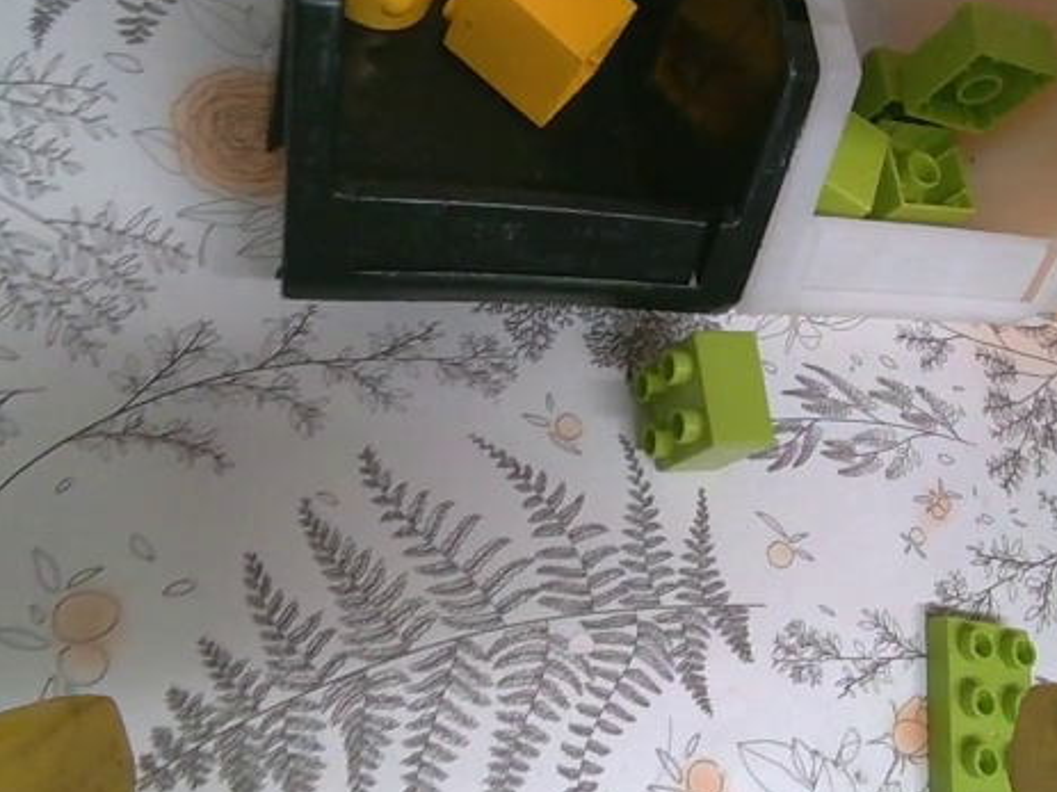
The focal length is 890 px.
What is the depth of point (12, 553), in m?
0.191
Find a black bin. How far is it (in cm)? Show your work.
Location: (425, 188)
Edge pixels: (281, 83), (816, 83)
Apparent size = 816 - 281 = 535 px
Physical size: about 12.1 cm
Depth = focal length * physical size / apparent size = 890 * 12.1 / 535 = 20.1 cm
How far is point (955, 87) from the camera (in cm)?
27.3
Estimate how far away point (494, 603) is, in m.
0.225
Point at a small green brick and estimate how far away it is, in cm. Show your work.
Location: (706, 416)
Edge pixels: (687, 339), (713, 467)
Apparent size = sqrt((713 - 687)^2 + (467 - 339)^2) = 131 px
Physical size: about 3.5 cm
Depth = focal length * physical size / apparent size = 890 * 3.5 / 131 = 23.8 cm
